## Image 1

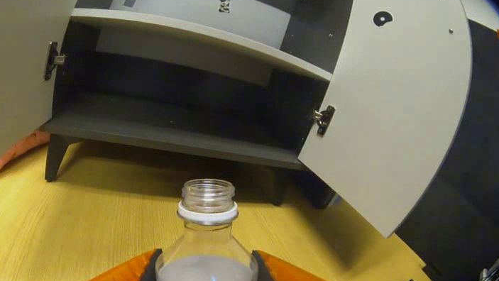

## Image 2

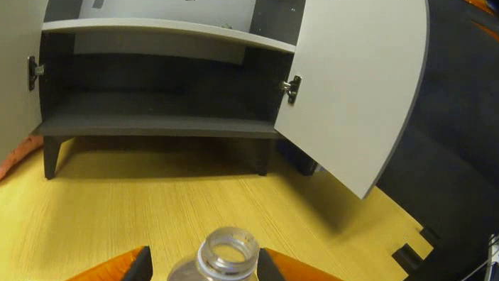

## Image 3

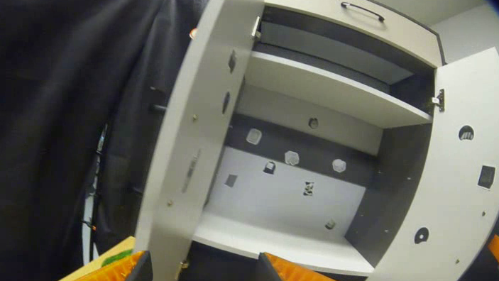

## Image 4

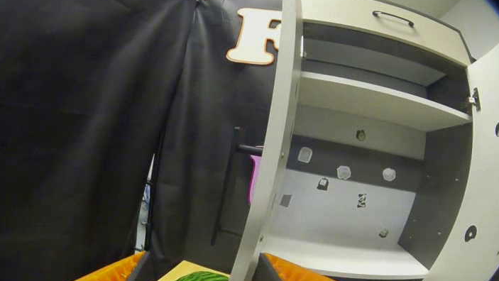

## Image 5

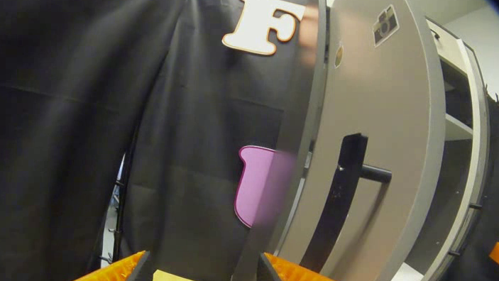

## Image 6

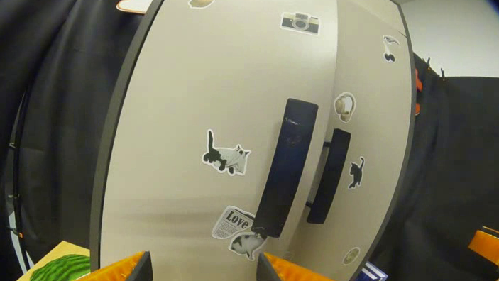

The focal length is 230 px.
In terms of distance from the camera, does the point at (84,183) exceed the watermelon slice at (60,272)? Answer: Yes
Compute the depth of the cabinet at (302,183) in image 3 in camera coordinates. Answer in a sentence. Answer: Looking through the camera, the cabinet at (302,183) in image 3 is about 26.5 inches away.
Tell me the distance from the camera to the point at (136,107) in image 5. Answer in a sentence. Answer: The point at (136,107) in image 5 is at a depth of 21.9 inches.
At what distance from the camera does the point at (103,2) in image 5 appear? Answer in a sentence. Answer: The distance from the camera to the point at (103,2) in image 5 is 13.1 inches.
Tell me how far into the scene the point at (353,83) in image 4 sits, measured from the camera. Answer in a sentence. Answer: The camera sees the point at (353,83) in image 4 at a depth of 17.4 inches.
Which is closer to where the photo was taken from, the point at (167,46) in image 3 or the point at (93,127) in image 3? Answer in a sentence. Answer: Comparing the point at (167,46) in image 3 and the point at (93,127) in image 3, the smaller distance from the camera belongs to the point at (93,127) in image 3.
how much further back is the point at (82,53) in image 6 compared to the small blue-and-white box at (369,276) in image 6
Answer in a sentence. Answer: The camera's distance to the point at (82,53) in image 6 is greater than its distance to the small blue-and-white box at (369,276) in image 6 by 7.9 inches.
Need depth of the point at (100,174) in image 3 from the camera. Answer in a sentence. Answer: Looking through the camera, the point at (100,174) in image 3 is about 26.8 inches away.
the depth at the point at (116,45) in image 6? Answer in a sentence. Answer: As far as I can tell, the point at (116,45) in image 6 is 21.8 inches from the camera.
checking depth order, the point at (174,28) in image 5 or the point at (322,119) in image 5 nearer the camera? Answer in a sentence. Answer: For the point at (174,28) in image 5 versus the point at (322,119) in image 5, closer to the camera is the point at (322,119) in image 5.
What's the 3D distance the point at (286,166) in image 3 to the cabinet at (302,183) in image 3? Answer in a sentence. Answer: The point at (286,166) in image 3 and the cabinet at (302,183) in image 3 sit about 3.1 inches from each other.
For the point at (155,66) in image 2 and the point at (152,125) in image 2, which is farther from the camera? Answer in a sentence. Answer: Of the point at (155,66) in image 2 and the point at (152,125) in image 2, the more distant from the viewpoint is the point at (155,66) in image 2.
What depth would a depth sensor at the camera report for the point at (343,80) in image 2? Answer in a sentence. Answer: The point at (343,80) in image 2 is at a depth of 11.7 inches.
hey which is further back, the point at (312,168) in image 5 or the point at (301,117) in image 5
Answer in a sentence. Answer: Of the point at (312,168) in image 5 and the point at (301,117) in image 5, the more remote from the camera is the point at (301,117) in image 5.
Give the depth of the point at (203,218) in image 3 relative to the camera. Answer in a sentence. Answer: The photo places the point at (203,218) in image 3 at a depth of 20.2 inches.
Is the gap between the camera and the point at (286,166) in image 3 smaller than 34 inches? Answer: Yes
